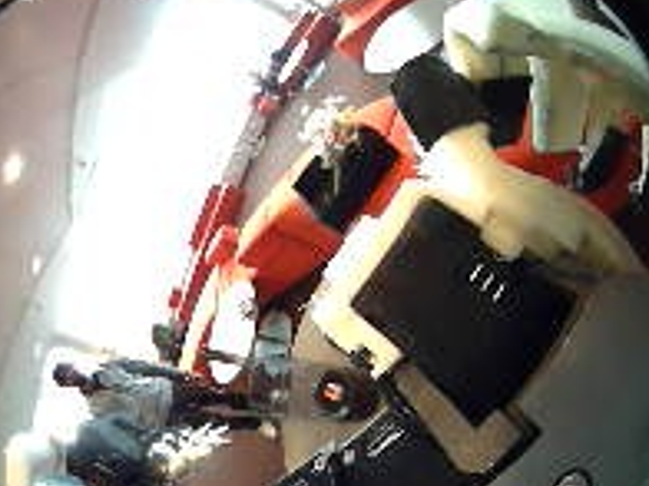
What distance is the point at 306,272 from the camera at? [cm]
Maybe 211.1cm.
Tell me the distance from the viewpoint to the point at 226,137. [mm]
Estimated at 5062mm.
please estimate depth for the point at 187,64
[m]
It's about 3.932m away.
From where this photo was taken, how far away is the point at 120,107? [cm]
About 344.6cm.
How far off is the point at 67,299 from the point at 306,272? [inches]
Just about 196.6in.
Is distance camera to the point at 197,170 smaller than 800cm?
Yes.
